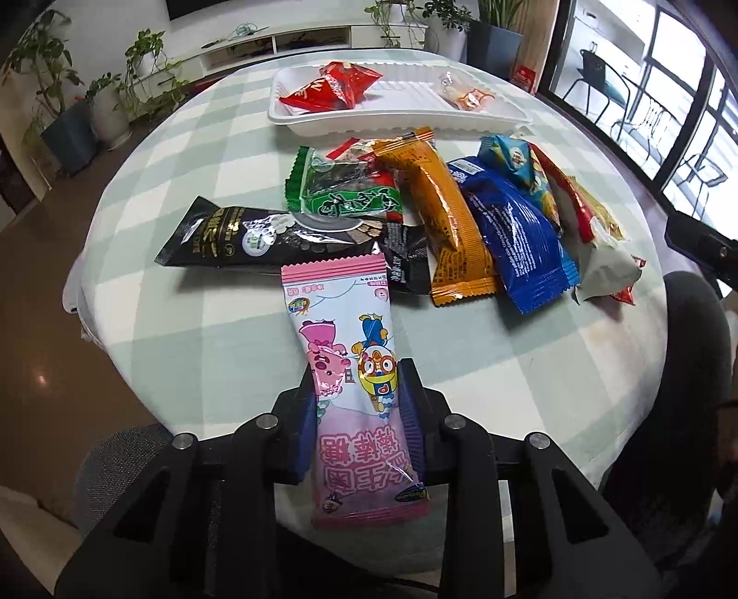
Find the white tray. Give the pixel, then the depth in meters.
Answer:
(397,125), 0.240 meters

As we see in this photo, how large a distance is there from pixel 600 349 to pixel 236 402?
21.8 centimetres

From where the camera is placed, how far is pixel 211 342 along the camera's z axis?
142 millimetres

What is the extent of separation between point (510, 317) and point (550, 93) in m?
2.858

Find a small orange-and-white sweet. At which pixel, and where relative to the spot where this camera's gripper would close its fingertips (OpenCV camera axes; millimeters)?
(466, 95), offset (128, -277, 133)

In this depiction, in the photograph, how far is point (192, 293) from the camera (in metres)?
0.157

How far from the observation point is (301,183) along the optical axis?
0.583 feet

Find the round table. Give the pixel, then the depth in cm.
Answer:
(531,369), 13.1 cm

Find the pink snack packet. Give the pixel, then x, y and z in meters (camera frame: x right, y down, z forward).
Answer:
(353, 369), at (-0.003, 0.029, 0.109)

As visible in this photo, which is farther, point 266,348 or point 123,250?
point 123,250

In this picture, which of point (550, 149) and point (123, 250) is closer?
point (123, 250)

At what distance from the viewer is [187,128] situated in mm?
279

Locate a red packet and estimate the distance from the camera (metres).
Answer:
[330,88], 0.224 metres

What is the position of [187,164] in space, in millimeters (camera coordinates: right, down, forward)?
(-177, -135, 231)

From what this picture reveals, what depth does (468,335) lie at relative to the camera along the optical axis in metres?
0.142

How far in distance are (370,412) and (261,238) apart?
10.1 centimetres

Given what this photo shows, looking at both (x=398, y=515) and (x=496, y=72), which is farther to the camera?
(x=496, y=72)

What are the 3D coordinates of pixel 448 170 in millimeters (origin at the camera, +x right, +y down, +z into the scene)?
(55, -79, 161)

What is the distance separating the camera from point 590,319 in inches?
5.68

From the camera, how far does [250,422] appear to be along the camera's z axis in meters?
0.079

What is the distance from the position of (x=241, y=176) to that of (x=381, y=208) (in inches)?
5.18

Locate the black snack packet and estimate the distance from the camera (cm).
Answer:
(258, 237), 14.1 cm

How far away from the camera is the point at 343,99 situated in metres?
0.228
